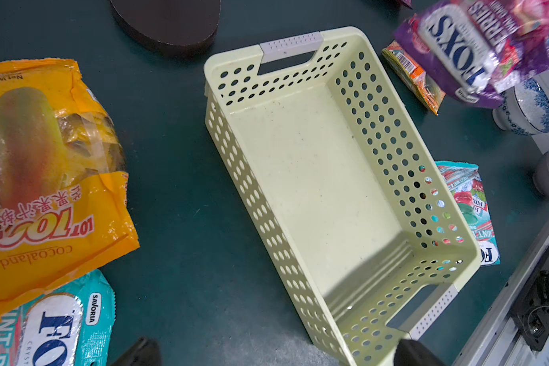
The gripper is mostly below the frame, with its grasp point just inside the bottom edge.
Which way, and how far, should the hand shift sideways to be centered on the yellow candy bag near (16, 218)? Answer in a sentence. The side-to-side move that centers the gripper on the yellow candy bag near (16, 218) is 18.7 centimeters to the left.
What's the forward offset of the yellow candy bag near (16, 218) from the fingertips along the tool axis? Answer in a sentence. The remaining forward travel before the fingers are even with the yellow candy bag near (16, 218) is 10.3 centimeters.
